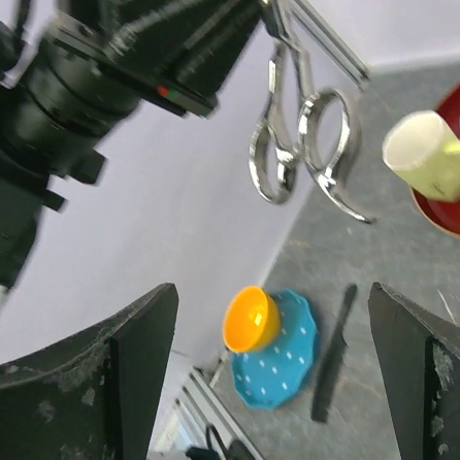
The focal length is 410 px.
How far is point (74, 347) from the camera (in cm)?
8.9
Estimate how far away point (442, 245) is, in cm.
54.0
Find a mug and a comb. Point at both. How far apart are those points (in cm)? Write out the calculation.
Mug: pixel (433, 154), depth: about 46.9 cm
Comb: pixel (332, 355), depth: about 59.4 cm
Gap across the image: about 28.9 cm
Depth gap = 59.4 - 46.9 = 12.5 cm
Distance = sqrt(gap across the image^2 + depth gap^2) = sqrt(28.9^2 + 12.5^2) = 31.5 cm
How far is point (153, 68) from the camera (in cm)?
17.6
